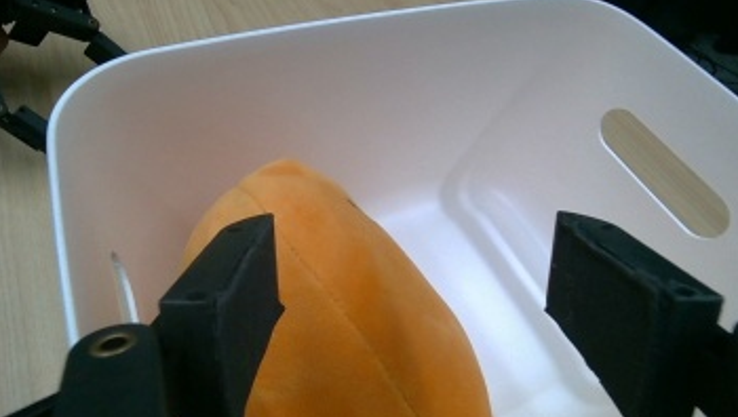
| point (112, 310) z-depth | 0.141 m |
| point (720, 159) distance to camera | 0.206 m |
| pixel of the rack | not in this picture |
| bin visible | yes |
